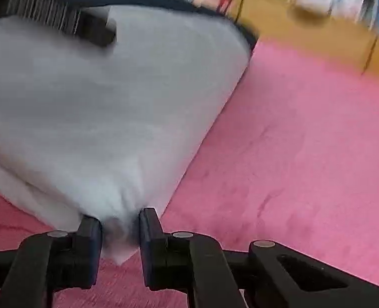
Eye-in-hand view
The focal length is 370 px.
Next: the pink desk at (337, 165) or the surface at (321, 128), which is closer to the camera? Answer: The pink desk at (337, 165).
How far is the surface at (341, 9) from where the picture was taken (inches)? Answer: 21.3 inches.
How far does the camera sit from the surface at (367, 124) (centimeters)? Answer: 38.9 centimeters.
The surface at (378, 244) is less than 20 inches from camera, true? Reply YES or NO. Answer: YES.
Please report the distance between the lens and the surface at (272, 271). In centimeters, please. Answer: 8.1 centimeters.
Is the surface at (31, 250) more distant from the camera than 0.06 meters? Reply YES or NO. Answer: YES.
